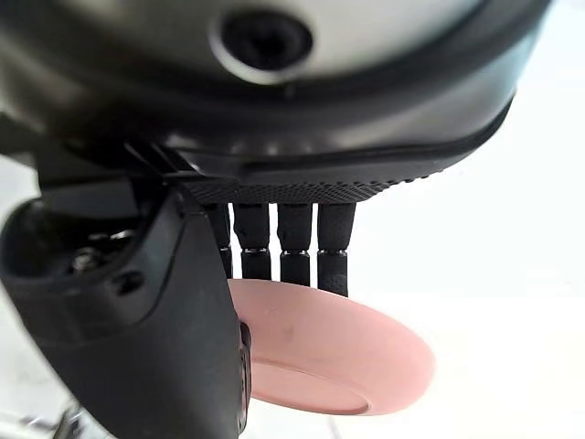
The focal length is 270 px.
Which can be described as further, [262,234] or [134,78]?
[262,234]

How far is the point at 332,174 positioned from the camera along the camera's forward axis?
0.067m

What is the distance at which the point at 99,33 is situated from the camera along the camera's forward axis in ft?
0.129

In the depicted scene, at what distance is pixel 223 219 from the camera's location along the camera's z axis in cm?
12.1

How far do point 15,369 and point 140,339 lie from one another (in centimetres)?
84.6

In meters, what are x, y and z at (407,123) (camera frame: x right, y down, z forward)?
(0.023, -0.021, 0.056)

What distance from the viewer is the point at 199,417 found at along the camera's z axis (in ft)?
0.214

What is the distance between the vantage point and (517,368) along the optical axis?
413 mm

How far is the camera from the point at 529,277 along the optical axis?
428 millimetres

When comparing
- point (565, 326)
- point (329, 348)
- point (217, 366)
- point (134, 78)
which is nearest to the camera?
point (134, 78)

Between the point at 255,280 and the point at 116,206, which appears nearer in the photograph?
the point at 116,206

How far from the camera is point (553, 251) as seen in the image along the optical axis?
40.8cm

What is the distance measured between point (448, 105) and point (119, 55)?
58mm

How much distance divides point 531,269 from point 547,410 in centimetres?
20.1

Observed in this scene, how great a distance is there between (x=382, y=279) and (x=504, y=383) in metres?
0.224

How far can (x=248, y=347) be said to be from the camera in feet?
0.354

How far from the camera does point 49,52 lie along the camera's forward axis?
1.56 inches

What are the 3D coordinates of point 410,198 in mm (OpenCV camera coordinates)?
(185, -47, 430)

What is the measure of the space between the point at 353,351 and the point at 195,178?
0.089m

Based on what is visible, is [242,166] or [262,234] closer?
[242,166]

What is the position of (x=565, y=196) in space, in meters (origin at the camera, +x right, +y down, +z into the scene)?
(0.380, -0.046, 0.383)

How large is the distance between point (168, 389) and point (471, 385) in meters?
0.510

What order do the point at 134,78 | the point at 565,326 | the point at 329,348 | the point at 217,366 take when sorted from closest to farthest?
the point at 134,78 → the point at 217,366 → the point at 329,348 → the point at 565,326
